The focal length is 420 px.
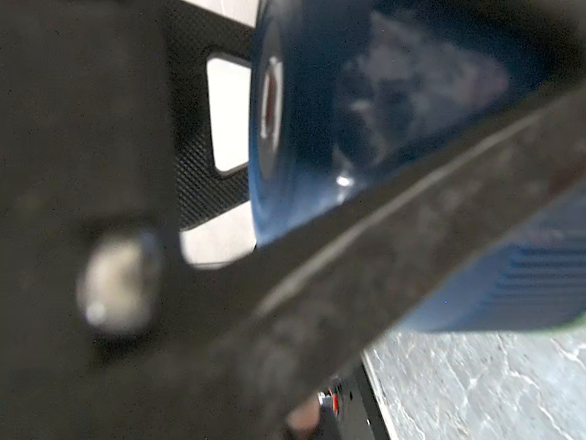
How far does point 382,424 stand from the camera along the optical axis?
29.3 cm

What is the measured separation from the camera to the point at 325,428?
0.284ft

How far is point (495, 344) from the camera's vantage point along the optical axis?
183mm

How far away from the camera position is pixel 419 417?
0.246 metres

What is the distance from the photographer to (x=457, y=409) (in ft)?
0.693

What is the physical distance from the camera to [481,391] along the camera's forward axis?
0.193 m

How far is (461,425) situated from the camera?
0.686 ft

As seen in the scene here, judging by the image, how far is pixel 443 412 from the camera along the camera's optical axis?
0.733 ft

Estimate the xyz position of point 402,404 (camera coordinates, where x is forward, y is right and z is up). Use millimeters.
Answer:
(265, 67, -104)

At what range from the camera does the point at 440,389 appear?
224 millimetres
